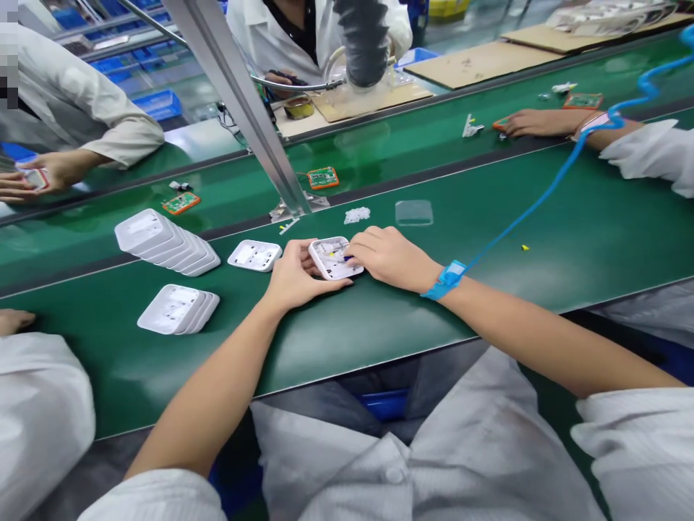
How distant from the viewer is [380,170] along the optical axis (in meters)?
0.747

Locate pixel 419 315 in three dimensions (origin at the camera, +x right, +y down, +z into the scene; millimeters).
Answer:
(98, 98, 315)

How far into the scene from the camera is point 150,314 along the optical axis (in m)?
0.303

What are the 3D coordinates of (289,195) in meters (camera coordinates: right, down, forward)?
(-0.099, -0.145, 0.381)

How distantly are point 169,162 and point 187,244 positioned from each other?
615 mm

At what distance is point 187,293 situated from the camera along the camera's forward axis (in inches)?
12.46

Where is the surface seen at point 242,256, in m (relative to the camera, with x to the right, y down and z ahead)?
(-0.182, -0.010, 0.387)

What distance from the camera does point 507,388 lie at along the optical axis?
1.176ft

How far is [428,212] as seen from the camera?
1.363 feet

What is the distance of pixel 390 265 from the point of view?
27.9 centimetres

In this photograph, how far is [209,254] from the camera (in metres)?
0.368

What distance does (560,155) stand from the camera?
0.465 m

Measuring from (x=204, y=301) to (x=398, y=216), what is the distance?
0.364m

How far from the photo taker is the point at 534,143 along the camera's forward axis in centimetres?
52.1
